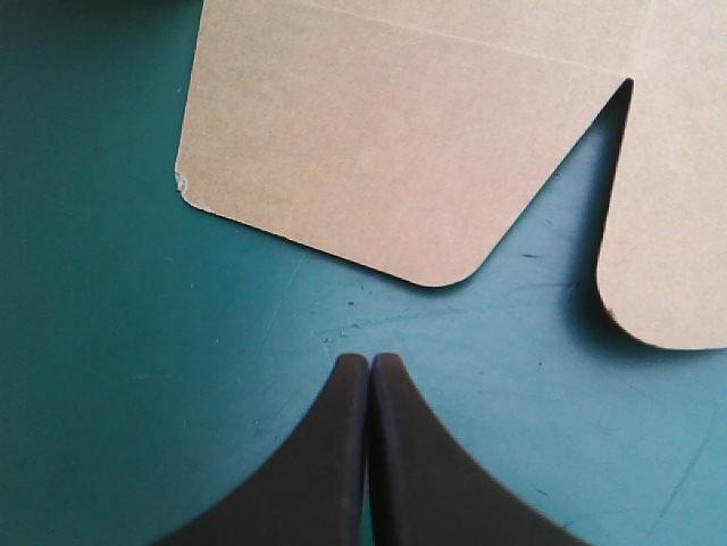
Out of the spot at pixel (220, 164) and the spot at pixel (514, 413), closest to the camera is the spot at pixel (514, 413).
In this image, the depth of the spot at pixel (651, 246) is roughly 18 cm.
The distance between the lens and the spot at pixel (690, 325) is 17 cm.
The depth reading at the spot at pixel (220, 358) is 19 cm.
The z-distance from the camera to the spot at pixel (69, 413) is 19 cm.
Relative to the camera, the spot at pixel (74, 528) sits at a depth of 18 cm.
